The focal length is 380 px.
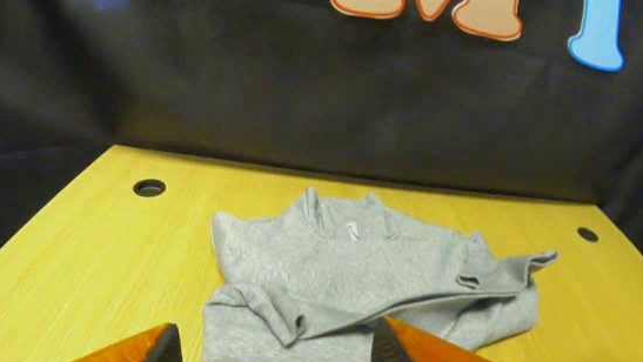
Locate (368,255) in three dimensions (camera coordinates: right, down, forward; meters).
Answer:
(0.064, 0.113, 0.492)

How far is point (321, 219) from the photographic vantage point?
54.6cm

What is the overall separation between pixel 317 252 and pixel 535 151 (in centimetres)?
43.4

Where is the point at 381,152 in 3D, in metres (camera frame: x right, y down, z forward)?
(0.099, -0.053, 0.612)

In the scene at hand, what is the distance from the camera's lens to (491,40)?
49.4 cm

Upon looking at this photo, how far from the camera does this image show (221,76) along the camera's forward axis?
0.54 meters

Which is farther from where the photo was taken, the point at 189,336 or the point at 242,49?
the point at 242,49

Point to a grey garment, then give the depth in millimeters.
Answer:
(352, 283), 444 millimeters

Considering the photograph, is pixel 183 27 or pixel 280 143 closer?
pixel 183 27

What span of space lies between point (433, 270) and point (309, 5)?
0.44 m

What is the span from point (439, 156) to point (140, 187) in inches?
19.55

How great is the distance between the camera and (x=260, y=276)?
0.41 metres

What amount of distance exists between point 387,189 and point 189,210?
341 mm

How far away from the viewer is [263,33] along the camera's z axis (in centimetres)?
49.4

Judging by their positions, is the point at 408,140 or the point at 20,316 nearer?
the point at 20,316

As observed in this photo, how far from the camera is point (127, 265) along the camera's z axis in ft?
1.32

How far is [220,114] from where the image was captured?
57.8 centimetres

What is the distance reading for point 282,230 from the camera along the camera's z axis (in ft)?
1.66
